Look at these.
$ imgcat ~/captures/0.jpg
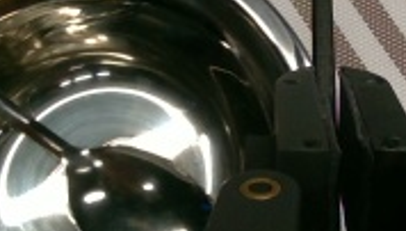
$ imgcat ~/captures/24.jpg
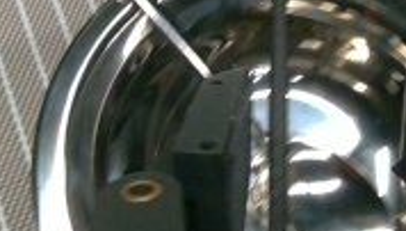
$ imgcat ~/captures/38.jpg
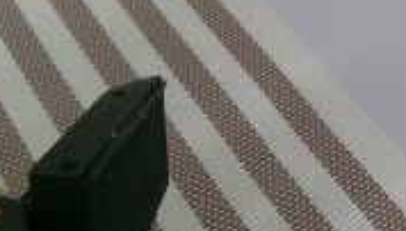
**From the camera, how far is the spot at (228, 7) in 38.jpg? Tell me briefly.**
Approximately 0.204 m.

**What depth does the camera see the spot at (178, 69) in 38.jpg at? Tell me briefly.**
0.194 m from the camera.

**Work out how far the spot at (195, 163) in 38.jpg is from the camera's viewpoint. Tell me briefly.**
0.177 m, roughly.

